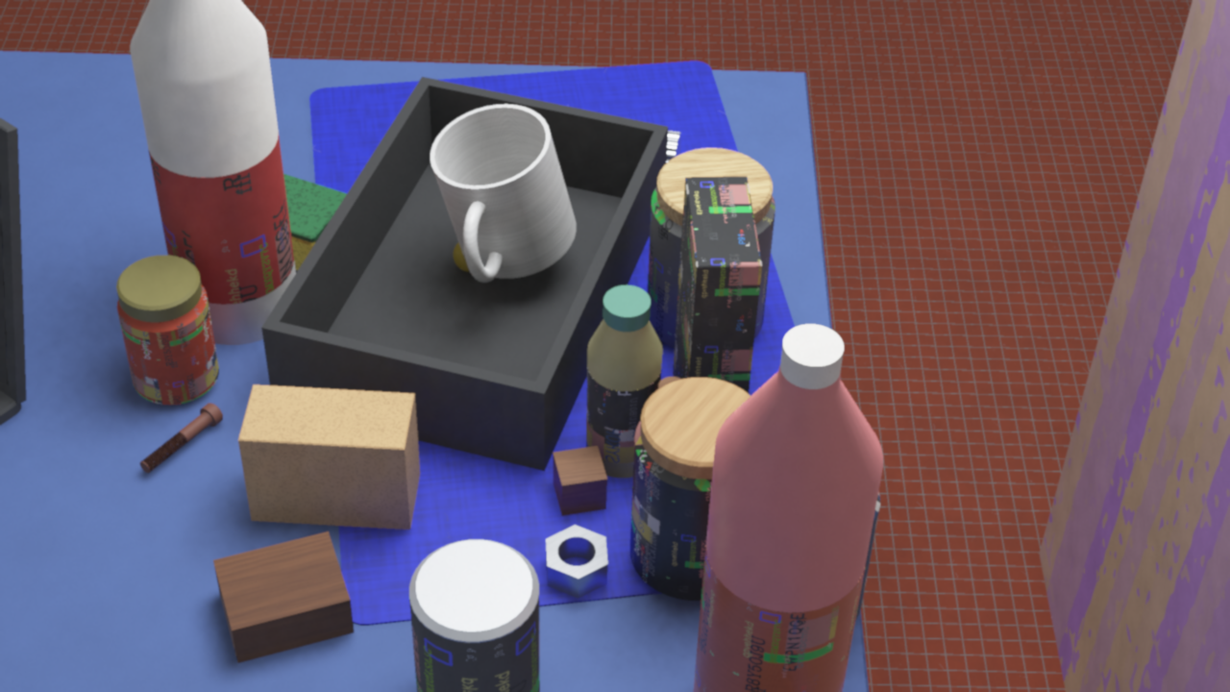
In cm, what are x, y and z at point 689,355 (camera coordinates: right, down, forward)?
(4.8, 0.6, 123.0)

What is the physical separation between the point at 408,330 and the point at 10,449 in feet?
0.95

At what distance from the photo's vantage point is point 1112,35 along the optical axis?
2.81 m

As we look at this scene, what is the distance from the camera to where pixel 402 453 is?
1.20m

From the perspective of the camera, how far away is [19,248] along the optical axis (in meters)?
1.25

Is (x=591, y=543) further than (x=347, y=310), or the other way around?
(x=347, y=310)

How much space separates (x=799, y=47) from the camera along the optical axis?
2766 mm

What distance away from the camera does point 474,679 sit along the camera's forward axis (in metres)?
1.08

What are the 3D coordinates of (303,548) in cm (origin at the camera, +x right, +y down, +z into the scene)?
(-19.6, 12.7, 119.7)

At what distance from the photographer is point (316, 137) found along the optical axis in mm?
1547

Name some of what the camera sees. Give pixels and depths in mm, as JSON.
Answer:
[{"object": "bottle", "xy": [621, 377], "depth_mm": 1221}]

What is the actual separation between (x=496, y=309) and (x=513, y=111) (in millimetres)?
146

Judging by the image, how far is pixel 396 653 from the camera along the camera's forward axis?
3.873 ft

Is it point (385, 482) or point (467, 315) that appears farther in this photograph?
point (467, 315)

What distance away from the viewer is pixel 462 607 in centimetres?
106.9

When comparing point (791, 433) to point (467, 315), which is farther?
point (467, 315)

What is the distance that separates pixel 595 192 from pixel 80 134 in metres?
0.42

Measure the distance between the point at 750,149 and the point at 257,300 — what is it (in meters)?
0.44
